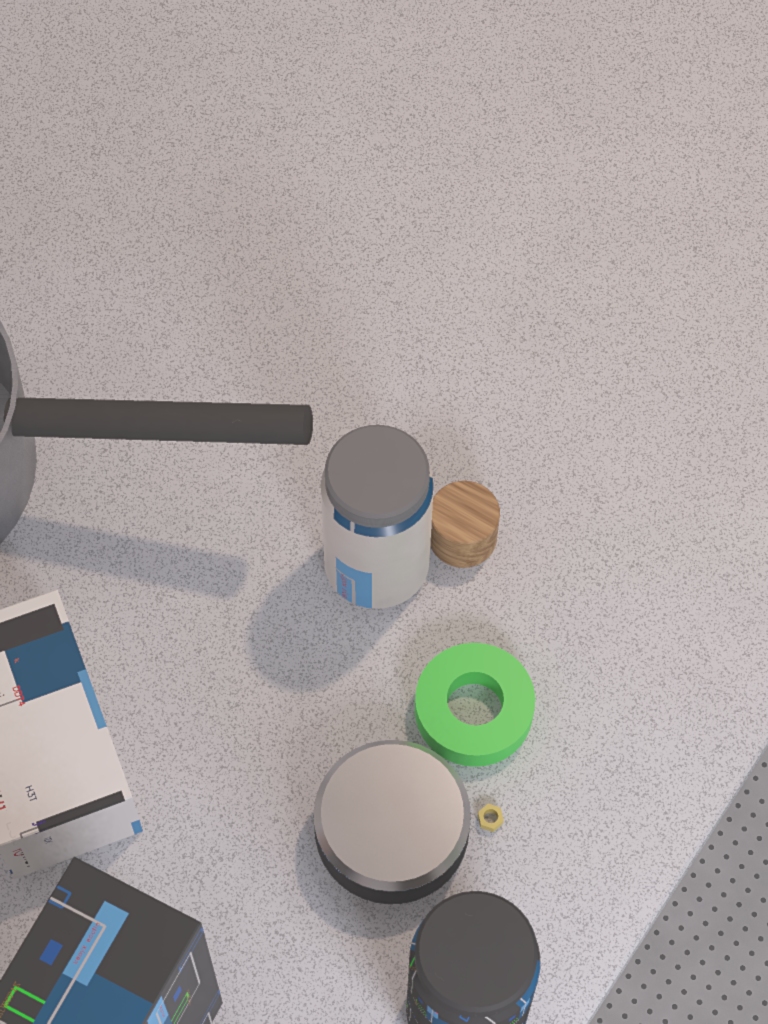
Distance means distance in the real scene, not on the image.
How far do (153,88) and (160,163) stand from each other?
59 mm

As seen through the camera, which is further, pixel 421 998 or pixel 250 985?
pixel 250 985

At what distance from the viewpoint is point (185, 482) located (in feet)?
4.296

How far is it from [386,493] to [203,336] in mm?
236

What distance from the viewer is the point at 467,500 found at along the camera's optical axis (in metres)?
1.267

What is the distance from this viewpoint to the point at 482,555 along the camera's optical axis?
4.190 ft

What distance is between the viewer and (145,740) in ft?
4.066

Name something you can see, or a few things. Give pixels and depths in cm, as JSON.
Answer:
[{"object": "cylinder", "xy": [464, 524], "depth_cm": 126.0}]

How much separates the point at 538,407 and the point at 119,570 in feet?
0.887

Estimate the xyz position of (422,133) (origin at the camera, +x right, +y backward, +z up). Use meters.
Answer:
(0.025, -1.418, 0.244)

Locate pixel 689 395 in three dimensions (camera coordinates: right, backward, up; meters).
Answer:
(0.185, -1.336, 0.071)

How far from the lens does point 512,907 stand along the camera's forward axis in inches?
41.91

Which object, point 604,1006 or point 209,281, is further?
point 604,1006

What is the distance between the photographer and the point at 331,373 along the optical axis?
1.342 metres

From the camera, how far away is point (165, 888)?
120.3cm

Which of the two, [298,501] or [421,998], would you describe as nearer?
[421,998]

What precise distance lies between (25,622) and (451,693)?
0.797 ft

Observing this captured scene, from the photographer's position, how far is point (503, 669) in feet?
4.063
